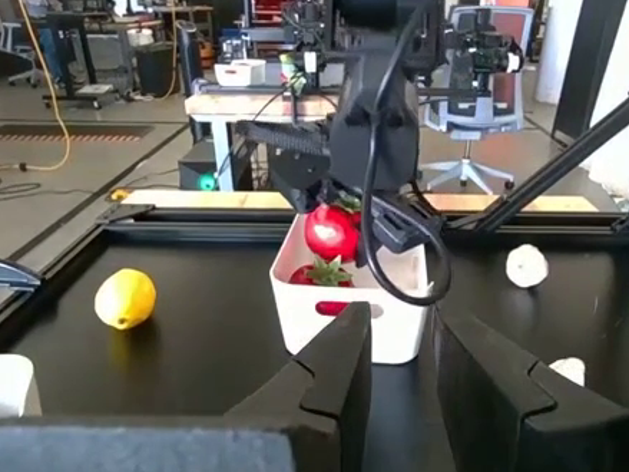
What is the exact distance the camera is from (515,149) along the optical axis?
11.201 ft

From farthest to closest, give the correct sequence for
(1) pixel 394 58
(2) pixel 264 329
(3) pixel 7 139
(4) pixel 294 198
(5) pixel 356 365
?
1. (3) pixel 7 139
2. (2) pixel 264 329
3. (4) pixel 294 198
4. (1) pixel 394 58
5. (5) pixel 356 365

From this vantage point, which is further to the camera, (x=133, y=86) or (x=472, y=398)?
(x=133, y=86)

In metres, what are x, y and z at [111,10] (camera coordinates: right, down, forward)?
(-2.021, -2.253, 4.894)

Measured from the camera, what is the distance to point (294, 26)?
59.42 inches

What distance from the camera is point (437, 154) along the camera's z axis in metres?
3.271

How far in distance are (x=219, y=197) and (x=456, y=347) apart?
0.724 metres

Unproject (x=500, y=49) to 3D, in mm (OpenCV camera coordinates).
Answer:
(593, -594, 1427)

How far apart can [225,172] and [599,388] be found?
1540mm

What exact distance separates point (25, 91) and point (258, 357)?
6.171m

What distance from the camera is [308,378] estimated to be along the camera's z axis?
0.224 feet

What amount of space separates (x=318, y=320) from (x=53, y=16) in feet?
18.113

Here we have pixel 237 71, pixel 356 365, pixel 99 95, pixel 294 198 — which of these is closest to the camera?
pixel 356 365

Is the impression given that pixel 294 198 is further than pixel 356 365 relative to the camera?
Yes

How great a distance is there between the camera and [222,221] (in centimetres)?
65.6

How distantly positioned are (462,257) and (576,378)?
0.240 metres

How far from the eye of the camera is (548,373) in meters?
0.066

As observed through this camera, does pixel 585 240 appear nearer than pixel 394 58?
No

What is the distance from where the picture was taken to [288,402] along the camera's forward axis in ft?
0.202

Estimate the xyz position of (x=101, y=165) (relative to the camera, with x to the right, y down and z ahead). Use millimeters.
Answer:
(-1610, -532, 3714)

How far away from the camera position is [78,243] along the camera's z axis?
1.968 ft

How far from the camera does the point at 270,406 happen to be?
0.061m

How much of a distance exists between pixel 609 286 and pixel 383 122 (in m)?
0.376
